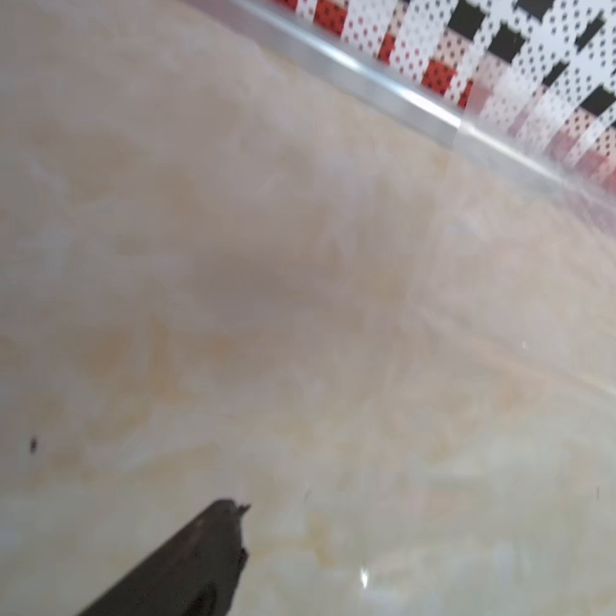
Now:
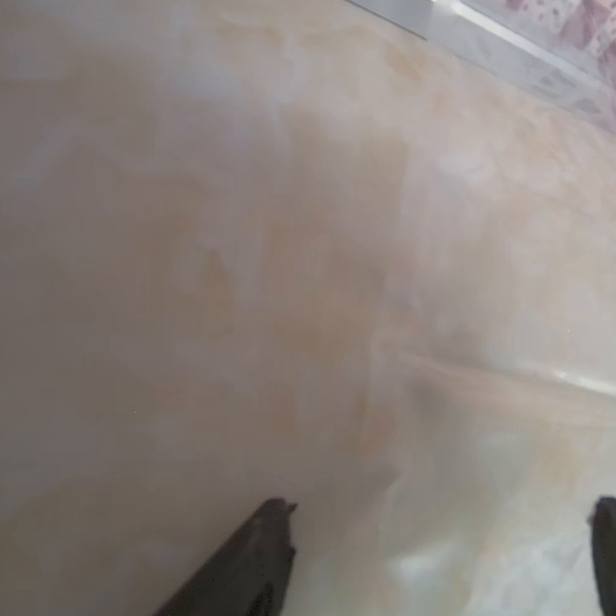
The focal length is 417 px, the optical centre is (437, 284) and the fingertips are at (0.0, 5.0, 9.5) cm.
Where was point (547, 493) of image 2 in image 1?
[503, 410]
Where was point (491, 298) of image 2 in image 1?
[479, 292]
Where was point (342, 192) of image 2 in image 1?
[398, 221]
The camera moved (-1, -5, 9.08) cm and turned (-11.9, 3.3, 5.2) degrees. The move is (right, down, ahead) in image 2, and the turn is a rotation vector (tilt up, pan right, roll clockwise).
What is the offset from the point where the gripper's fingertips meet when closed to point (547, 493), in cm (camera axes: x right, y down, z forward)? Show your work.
Match in image 1: (503, 410)
Lens distortion: small
With the camera's turn undone = (503, 410) rotated by (11.9, -3.3, -5.2) degrees = (483, 314)
Parallax in y = 314 - 493 = -179 px
Pixels from centre = 314 - 284 = 30 px
Depth = (focal length · move down - pixels from centre · move ahead) / parallax = (417 · (-5) - 30 · 9.08) / (-179) = (-2085 - 272.4) / (-179) = -2357.4 / (-179) = 13.2 cm
Right of the camera ≈ 3.5 cm
Down from the camera ≈ 6.2 cm
From the fingertips = (right, down, depth) - fingertips = (3.5, 6.2, 13.2) - (0.0, 5.0, 9.5) = (3.5, 1.2, 3.7) cm
Between the fingers? no
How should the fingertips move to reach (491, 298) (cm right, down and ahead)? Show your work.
Match in image 1: (479, 292)
Lens distortion: small
With the camera's turn undone = (479, 292) rotated by (11.9, -3.3, -5.2) degrees = (452, 202)
Parallax in y = 202 - 298 = -96 px
Pixels from centre = 202 - 284 = -82 px
Depth = (focal length · move down - pixels from centre · move ahead) / parallax = (417 · (-5) - (-82) · 9.08) / (-96) = (-2085 - (-744.56)) / (-96) = -1340.44 / (-96) = 14.0 cm
Right of the camera = (x - centre x) · depth / focal length = (491 - 437) · 14.0 / 417 = 1.8 cm
Down from the camera = (y - centre y) · depth / focal length = (298 - 284) · 14.0 / 417 = 0.5 cm
From the fingertips = (right, down, depth) - fingertips = (1.8, 0.5, 14.0) - (0.0, 5.0, 9.5) = (1.8, -4.5, 4.5) cm
Between the fingers? no
